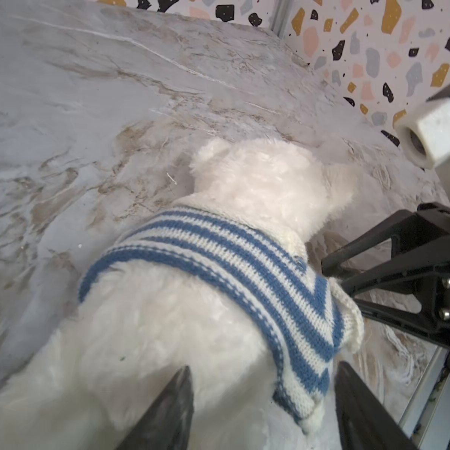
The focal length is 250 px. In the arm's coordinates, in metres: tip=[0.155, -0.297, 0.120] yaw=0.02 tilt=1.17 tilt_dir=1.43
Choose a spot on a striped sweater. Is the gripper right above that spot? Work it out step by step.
Striped sweater: at (299, 306)
Spot straight below the gripper: (247, 391)
Error right in the image ≈ 0.022 m
Error up in the image ≈ 0.033 m
Image right, in the arm's axes = (cos(yaw), sin(yaw)) = (cos(0.02), sin(0.02)) = (1.000, 0.020)
Image up, in the arm's axes = (-sin(yaw), cos(yaw)) = (-0.020, 1.000)
Move = error right × image right + error up × image up = 0.022 × (1.000, 0.020) + 0.033 × (-0.020, 1.000) = (0.021, 0.033) m
Goal = tip + move = (0.155, -0.297) + (0.021, 0.033) = (0.176, -0.264) m
Length of the move = √(0.021² + 0.033²) = 0.039 m
Lined up (within 0.02 m)? 0.039 ≥ 0.02, so no
